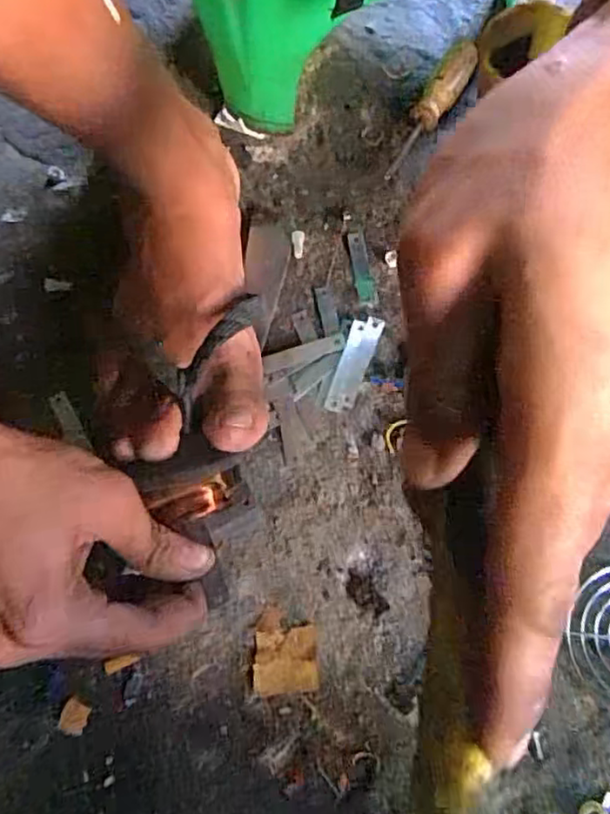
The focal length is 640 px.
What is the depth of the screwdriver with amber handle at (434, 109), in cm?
49.6
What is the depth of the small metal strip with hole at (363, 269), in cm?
43.9
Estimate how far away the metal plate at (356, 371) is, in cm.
40.8
